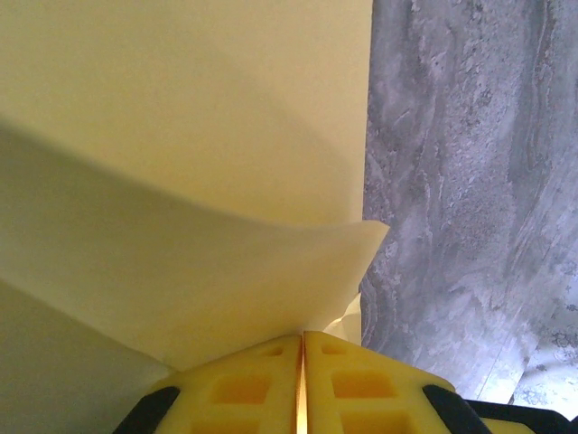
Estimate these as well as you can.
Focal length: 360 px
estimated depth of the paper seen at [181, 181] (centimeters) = 5.6
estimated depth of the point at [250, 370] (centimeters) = 7.0
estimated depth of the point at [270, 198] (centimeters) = 7.1
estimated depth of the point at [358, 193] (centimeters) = 8.8
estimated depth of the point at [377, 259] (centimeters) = 10.5
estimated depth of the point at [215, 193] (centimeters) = 6.2
